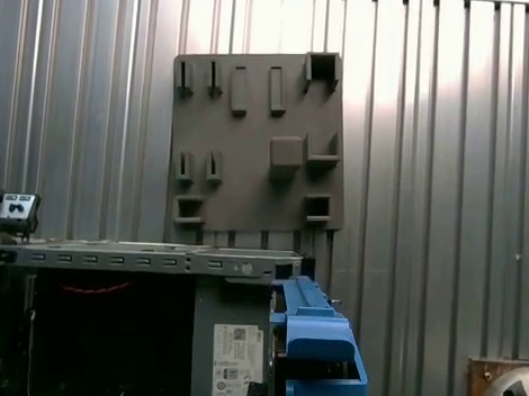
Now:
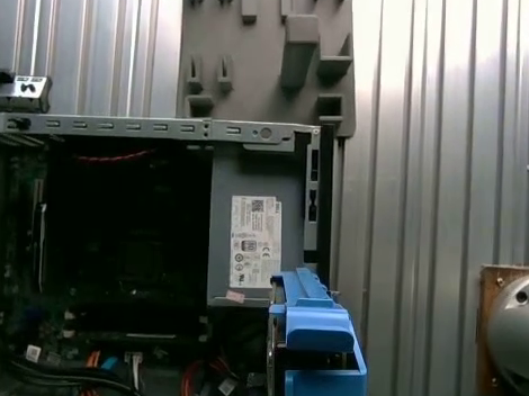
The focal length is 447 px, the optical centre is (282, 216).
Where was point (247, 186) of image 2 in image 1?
[229, 314]
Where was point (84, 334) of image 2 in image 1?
out of view
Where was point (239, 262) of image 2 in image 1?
[221, 390]
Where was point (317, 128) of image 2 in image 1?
[299, 259]
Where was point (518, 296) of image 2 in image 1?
[505, 394]
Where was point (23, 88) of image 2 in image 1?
[11, 208]
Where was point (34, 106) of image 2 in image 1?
[22, 225]
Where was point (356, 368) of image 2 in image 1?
on the gripper
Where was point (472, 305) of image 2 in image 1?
out of view
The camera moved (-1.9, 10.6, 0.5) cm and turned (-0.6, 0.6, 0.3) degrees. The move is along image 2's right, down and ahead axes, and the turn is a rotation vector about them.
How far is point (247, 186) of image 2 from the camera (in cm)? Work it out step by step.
In image 1: (229, 314)
Lens distortion: small
Corrected for the turn = (229, 314) rotated by (0.6, -0.6, -0.3) degrees = (225, 310)
Disparity in y = 310 - 186 = 124 px
Pixels from centre = 310 - 216 = 94 px
Depth = (focal length · move down - pixels from centre · move ahead) / disparity = (447 · 10.6 - 94 · 0.5) / 124 = (4738.2 - 47) / 124 = 4691.2 / 124 = 37.8 cm
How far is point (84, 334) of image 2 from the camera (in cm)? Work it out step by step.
In image 1: out of view, so can't triangulate
Depth ≈ 49.3 cm
